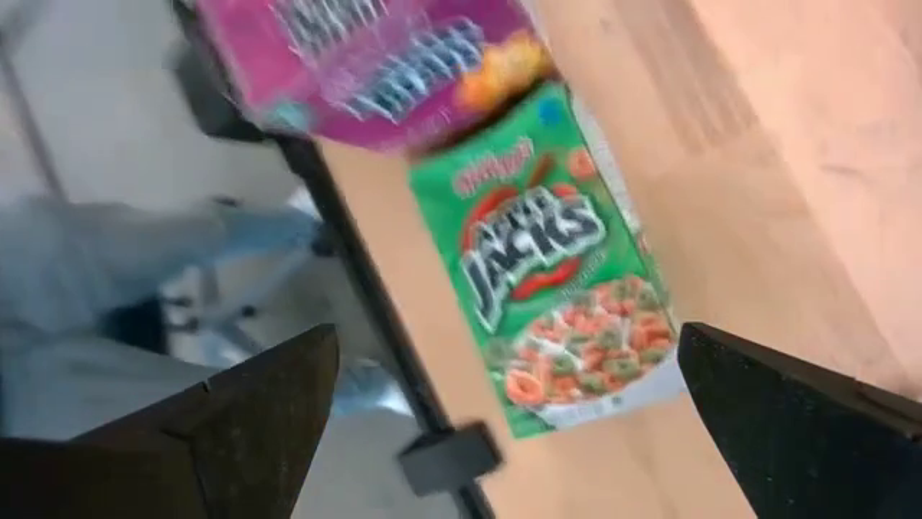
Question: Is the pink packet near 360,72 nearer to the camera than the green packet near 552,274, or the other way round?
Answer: The pink packet

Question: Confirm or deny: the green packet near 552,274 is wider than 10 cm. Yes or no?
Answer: No

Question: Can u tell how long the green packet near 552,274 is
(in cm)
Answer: 11.3 cm

